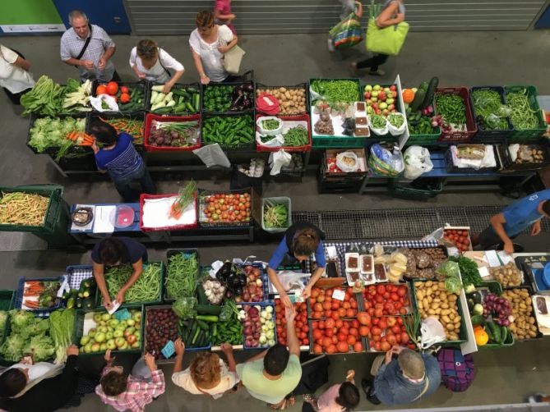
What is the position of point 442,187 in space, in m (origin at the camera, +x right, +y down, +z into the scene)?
(3.14, -0.35, 7.05)

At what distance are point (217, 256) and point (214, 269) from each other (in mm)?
1286

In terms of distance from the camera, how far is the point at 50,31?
827 centimetres

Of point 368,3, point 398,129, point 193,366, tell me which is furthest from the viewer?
point 368,3

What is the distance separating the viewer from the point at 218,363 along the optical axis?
3.81 metres

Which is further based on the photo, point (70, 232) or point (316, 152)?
point (316, 152)

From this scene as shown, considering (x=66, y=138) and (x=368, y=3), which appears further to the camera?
(x=368, y=3)

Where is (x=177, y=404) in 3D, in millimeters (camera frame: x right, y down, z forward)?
(-1446, 2935, 5562)

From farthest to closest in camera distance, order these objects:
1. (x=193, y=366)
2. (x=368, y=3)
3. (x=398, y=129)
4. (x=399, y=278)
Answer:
(x=368, y=3)
(x=398, y=129)
(x=399, y=278)
(x=193, y=366)

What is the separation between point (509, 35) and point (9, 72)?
10387 millimetres

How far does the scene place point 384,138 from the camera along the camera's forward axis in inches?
253

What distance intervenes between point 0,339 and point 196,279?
2503mm

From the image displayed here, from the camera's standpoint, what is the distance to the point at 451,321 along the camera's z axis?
4.96 meters

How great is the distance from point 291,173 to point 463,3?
549 centimetres

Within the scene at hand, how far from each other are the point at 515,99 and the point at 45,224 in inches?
312

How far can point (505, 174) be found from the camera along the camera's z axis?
6.63 m

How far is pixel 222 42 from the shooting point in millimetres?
6191

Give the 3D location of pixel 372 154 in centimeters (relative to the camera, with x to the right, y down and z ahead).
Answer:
(164, -87, 638)

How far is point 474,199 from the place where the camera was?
711 centimetres

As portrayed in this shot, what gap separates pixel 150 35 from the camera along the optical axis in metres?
8.45

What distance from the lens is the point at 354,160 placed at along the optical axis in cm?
651

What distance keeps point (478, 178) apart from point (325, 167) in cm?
291

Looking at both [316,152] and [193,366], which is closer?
[193,366]
